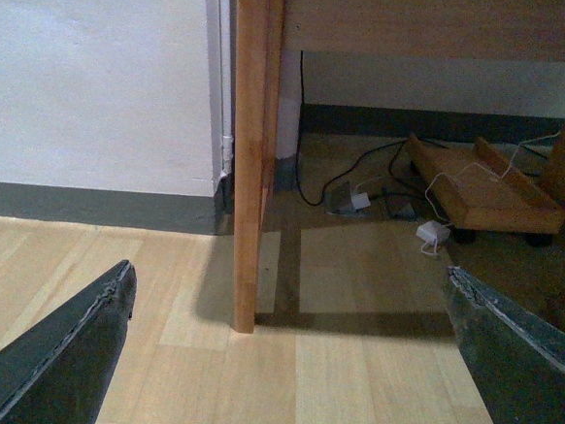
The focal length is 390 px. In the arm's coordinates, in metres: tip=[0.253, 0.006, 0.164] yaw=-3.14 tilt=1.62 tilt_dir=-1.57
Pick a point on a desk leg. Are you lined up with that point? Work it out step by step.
Desk leg: pixel (251, 153)
Going straight down, the gripper lands: below the image
Gap right in the image ~ -0.007 m
Gap up in the image ~ 0.390 m
Image right, in the arm's axes = (cos(yaw), sin(yaw)) = (cos(-3.14), sin(-3.14)) = (-1.000, -0.002)
Image up, in the arm's axes = (-sin(yaw), cos(yaw)) = (0.002, -1.000)
Move = gap right * image right + gap up * image up = -0.007 * (-1.000, -0.002) + 0.390 * (0.002, -1.000) = (0.008, -0.390) m
Goal = tip + move = (0.253, 0.006) + (0.008, -0.390) = (0.261, -0.384) m
Distance to move = sqrt(0.008**2 + (-0.390)**2) = 0.390 m
Lined up (within 0.02 m)? 0.390 >= 0.02, so no
